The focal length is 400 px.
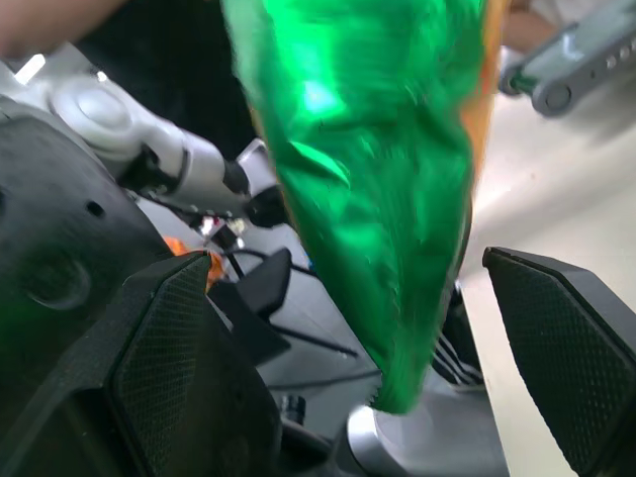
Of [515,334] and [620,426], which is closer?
[620,426]

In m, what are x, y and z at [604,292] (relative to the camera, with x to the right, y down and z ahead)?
(0.052, 0.010, 0.072)

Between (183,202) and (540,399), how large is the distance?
33.7 cm

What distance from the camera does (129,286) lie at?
77mm

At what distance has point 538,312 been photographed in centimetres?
8.1

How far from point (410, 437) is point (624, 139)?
0.33m

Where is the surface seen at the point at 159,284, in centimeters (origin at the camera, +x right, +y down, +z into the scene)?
(-3.1, 0.9, 7.7)

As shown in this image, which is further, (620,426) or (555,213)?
(555,213)

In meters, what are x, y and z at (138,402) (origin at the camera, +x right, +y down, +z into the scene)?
(-0.028, 0.026, 0.062)

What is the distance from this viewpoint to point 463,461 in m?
0.38

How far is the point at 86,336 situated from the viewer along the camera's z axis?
0.07 metres

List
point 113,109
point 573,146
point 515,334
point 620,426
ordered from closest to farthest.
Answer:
point 620,426 < point 515,334 < point 113,109 < point 573,146

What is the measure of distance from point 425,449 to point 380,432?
46mm

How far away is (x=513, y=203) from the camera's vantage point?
38.6 centimetres

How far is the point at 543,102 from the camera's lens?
0.35 m

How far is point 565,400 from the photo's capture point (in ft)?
0.24

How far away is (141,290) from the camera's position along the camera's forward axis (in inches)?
2.96

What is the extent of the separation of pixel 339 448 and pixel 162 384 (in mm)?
356

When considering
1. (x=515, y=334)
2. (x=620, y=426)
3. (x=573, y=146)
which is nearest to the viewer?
(x=620, y=426)

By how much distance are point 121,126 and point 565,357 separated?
30.2cm

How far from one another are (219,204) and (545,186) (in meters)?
0.31

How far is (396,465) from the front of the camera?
359mm

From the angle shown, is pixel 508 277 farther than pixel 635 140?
No
